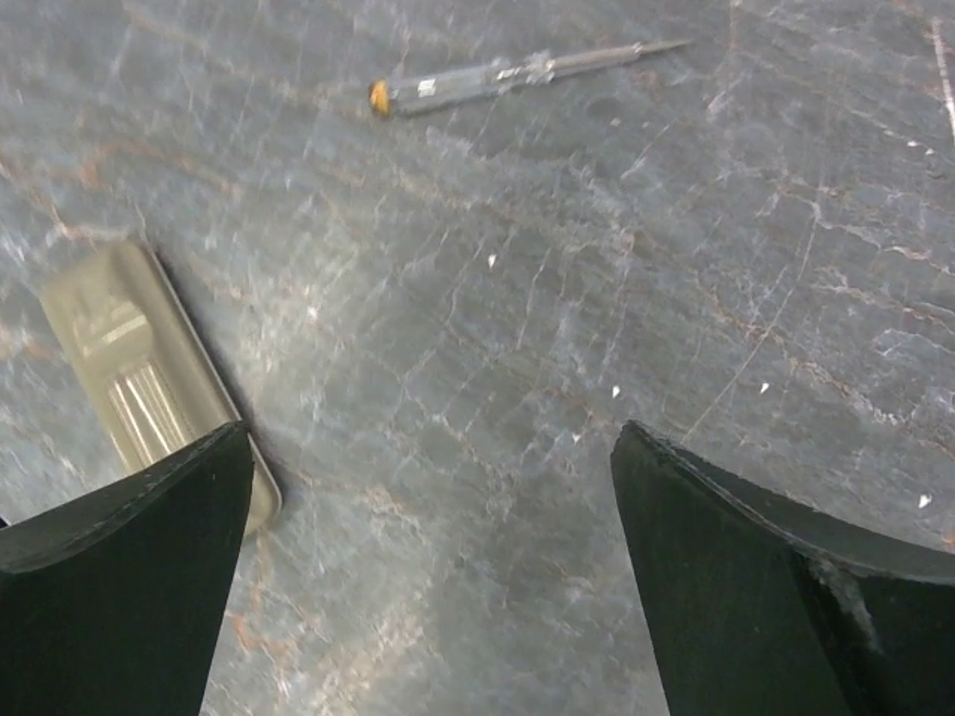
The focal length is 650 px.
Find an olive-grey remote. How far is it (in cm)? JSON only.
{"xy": [145, 373], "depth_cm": 25.4}
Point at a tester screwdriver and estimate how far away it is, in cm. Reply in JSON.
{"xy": [509, 70], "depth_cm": 25.9}
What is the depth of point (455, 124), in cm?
26.8
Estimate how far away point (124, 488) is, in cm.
10.1
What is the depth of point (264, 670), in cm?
26.4
